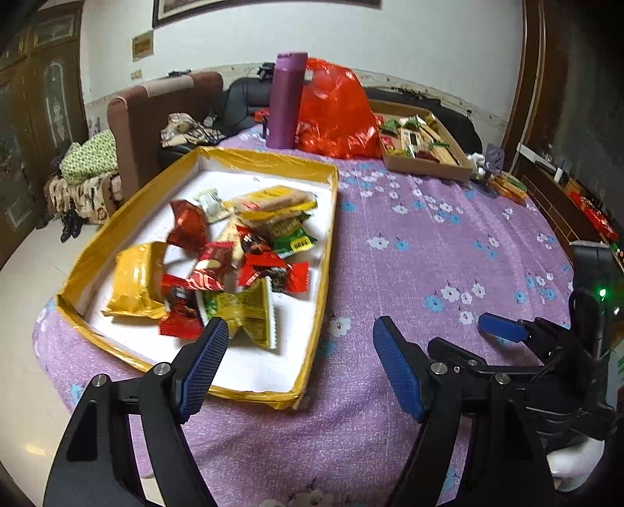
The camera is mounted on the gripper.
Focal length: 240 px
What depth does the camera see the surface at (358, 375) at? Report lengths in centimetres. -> 16.3cm
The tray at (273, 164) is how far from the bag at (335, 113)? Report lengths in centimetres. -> 19.9cm
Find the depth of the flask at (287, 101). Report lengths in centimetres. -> 40.7cm
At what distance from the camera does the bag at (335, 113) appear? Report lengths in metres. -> 0.422m
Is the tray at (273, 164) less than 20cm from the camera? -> no
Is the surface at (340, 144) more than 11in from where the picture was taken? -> yes
